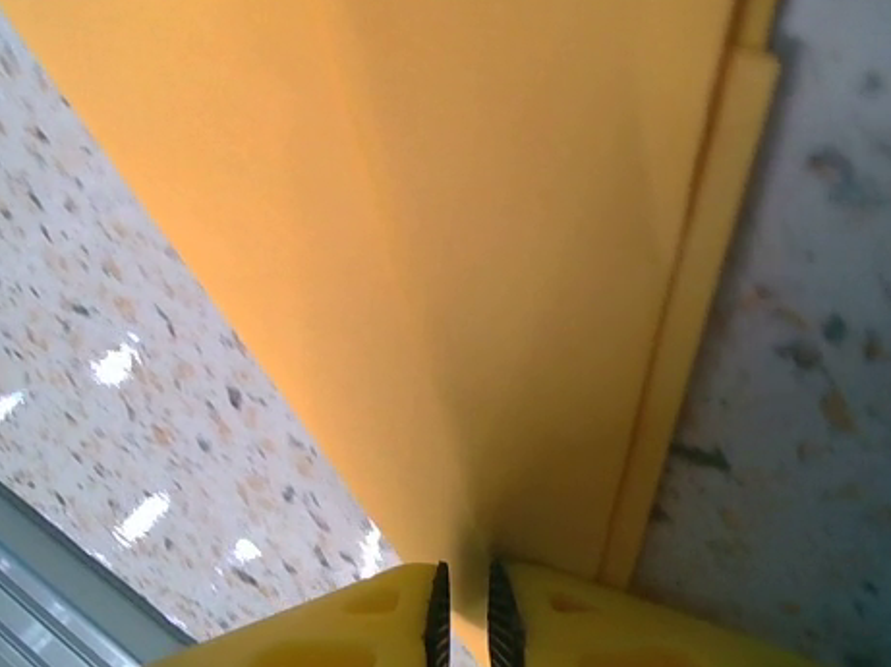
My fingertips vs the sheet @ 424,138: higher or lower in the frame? Lower
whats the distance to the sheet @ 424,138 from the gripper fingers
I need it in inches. About 2in
